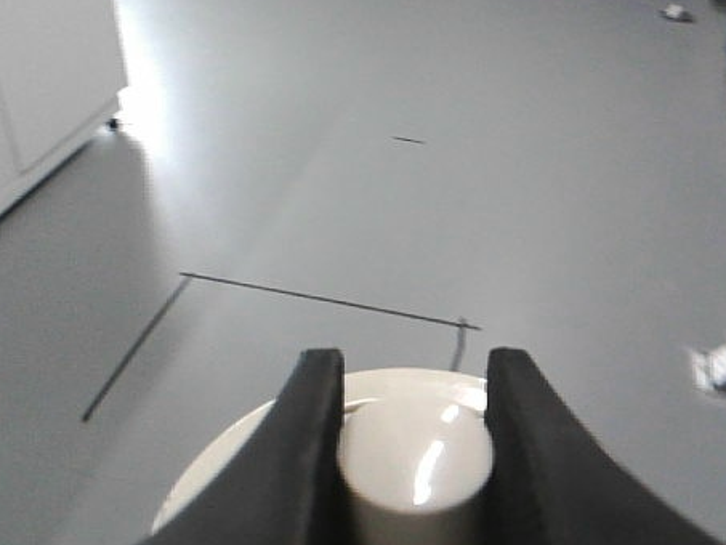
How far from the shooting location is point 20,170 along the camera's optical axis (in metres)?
1.92

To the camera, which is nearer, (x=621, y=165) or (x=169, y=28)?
(x=621, y=165)

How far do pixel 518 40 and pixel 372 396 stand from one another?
292.1 centimetres

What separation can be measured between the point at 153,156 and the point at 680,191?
1427mm

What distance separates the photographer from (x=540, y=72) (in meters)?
2.63

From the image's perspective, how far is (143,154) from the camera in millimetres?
2194

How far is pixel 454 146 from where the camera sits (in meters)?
2.23

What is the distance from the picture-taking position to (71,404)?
148.0 cm

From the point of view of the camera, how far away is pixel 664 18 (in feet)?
10.02

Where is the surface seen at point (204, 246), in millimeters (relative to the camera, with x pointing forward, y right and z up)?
(1856, -367, 63)

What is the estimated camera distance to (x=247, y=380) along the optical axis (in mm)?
1517

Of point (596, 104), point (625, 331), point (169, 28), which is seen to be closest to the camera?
point (625, 331)

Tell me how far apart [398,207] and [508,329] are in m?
0.50

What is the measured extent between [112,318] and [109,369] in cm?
14.9

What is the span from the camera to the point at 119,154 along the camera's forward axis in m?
2.19

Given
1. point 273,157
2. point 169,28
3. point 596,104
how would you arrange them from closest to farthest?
point 273,157 → point 596,104 → point 169,28

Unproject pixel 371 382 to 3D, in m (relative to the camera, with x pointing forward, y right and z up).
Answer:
(0.143, 0.002, -0.020)

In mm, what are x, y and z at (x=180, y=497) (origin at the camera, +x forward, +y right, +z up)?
(127, -28, -34)

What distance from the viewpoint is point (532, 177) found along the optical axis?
6.895 feet

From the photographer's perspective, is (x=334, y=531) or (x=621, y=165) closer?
(x=334, y=531)

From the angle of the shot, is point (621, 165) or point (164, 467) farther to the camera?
point (621, 165)

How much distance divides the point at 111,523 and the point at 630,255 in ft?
4.02

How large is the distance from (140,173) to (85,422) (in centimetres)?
85.3
